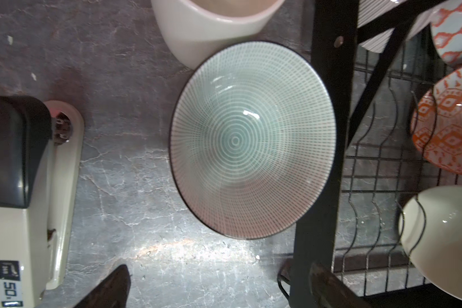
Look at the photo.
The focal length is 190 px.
Gripper-view vertical move to the stapler near (x=27, y=133):
Up.
finger-to-green bowl near (x=253, y=138) gap:
11.1cm.
distance camera to the stapler near (x=27, y=133):
11.6cm.
pre-approach end effector alignment for the cream mug near (x=202, y=23):
Left 0.7cm, then up 10.4cm.
depth at the cream mug near (x=202, y=23):
9.7cm.
